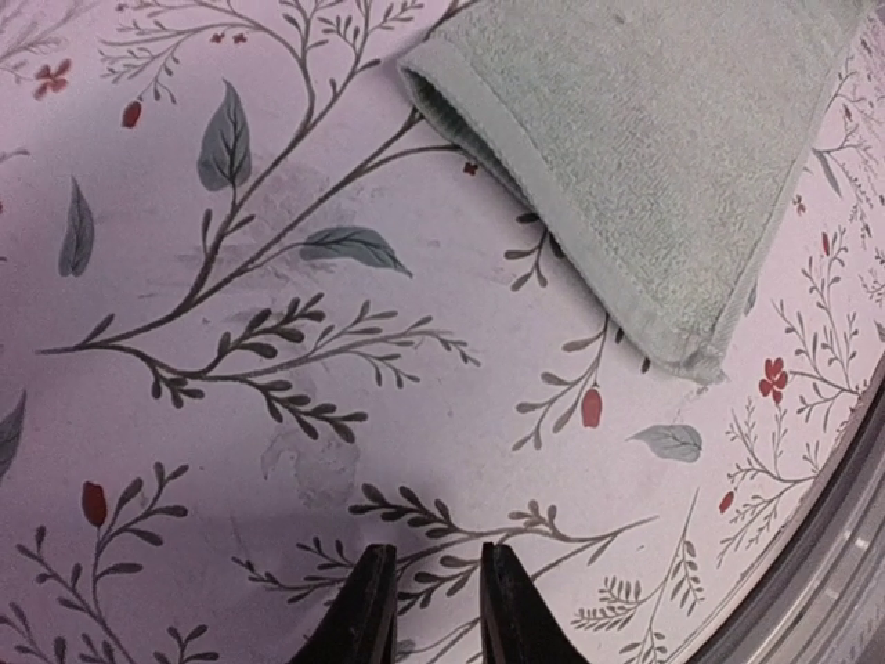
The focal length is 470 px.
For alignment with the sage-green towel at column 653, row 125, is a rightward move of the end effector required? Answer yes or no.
Yes.
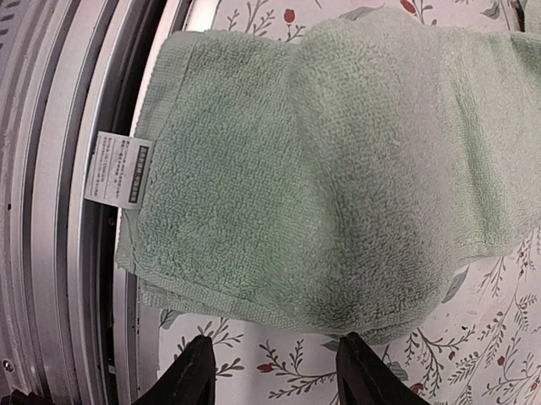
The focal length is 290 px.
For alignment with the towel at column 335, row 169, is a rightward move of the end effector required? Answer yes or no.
Yes.
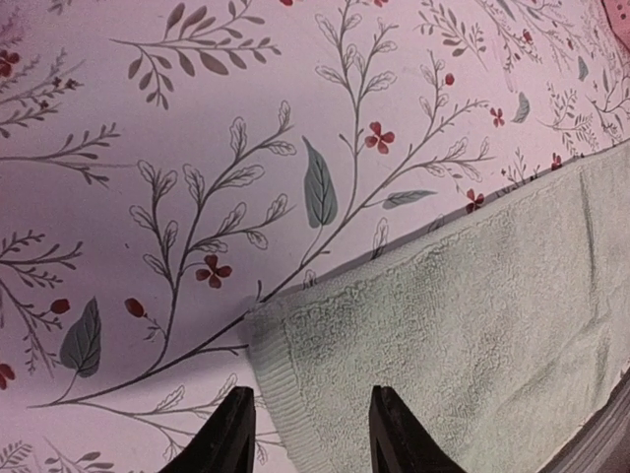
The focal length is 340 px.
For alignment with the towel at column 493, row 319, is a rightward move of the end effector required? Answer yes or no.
Yes.
